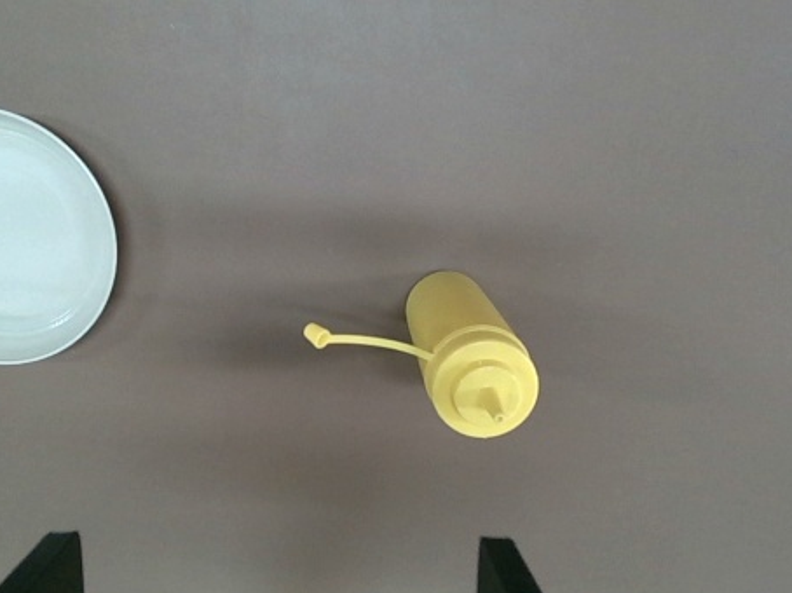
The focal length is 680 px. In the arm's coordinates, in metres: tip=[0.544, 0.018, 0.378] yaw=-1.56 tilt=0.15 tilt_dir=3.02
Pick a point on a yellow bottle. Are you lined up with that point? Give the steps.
Yellow bottle: pixel (475, 365)
Where the gripper would land: (313, 321)
Error right in the image ≈ 0.090 m
Error up in the image ≈ -0.030 m
Image right, in the arm's axes = (cos(yaw), sin(yaw)) = (cos(-1.56), sin(-1.56)) = (0.011, -1.000)
Image up, in the arm's axes = (-sin(yaw), cos(yaw)) = (1.000, 0.011)
Move = error right · image right + error up · image up = 0.090 · (0.011, -1.000) + (-0.030) · (1.000, 0.011) = (-0.029, -0.090) m
New position = tip + move = (0.544, 0.018) + (-0.029, -0.090) = (0.515, -0.072) m
Length of the move = √((-0.029)² + (-0.090)²) = 0.095 m
Lined up (within 0.02 m)? 0.095 ≥ 0.02, so no
